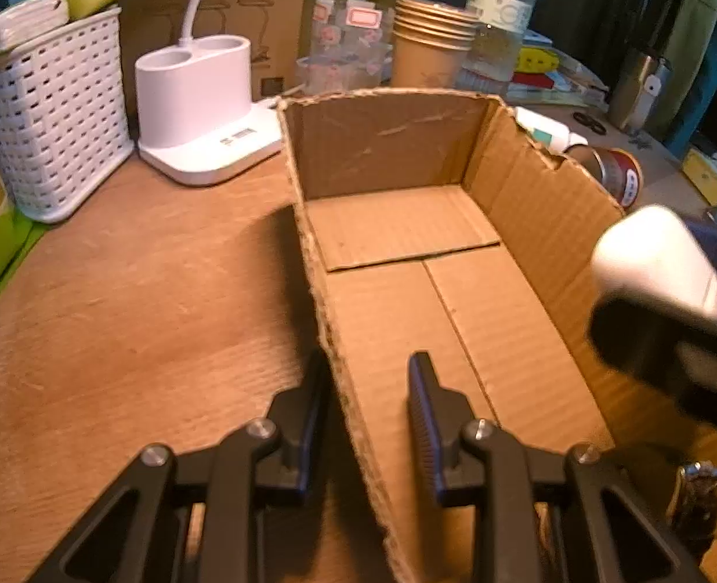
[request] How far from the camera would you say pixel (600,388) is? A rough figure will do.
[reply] Close to 13cm.
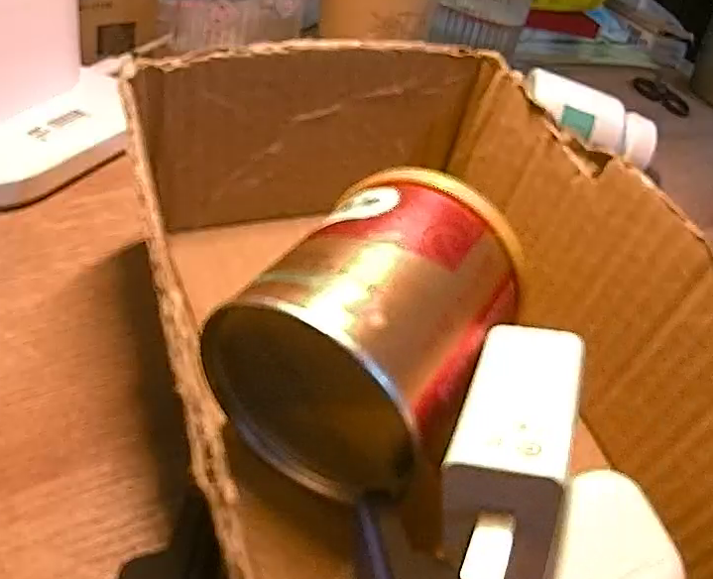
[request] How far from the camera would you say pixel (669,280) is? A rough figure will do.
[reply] Close to 15cm.
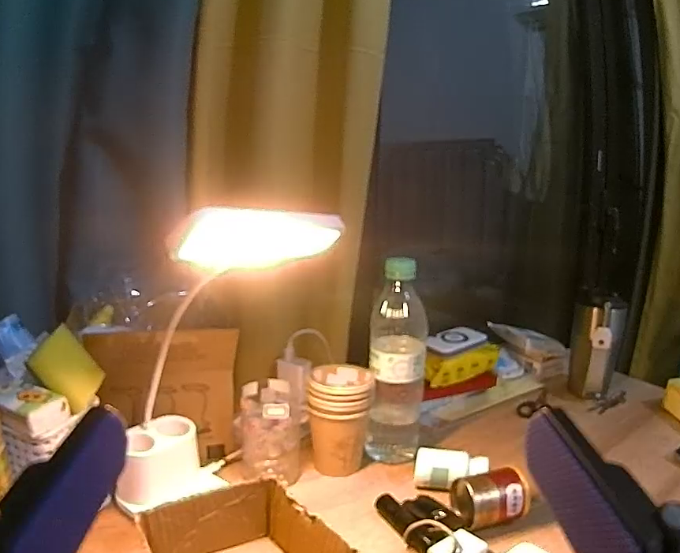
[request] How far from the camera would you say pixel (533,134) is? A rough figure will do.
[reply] Close to 121cm.
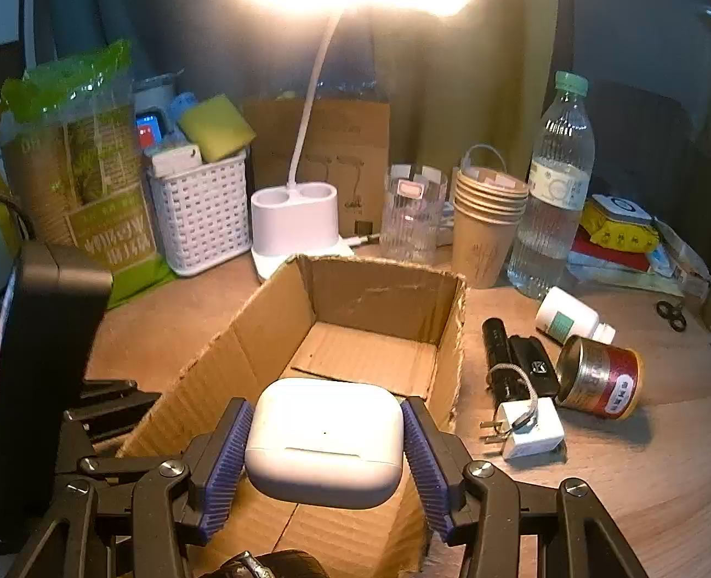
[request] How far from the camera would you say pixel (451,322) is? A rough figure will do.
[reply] Close to 21cm.
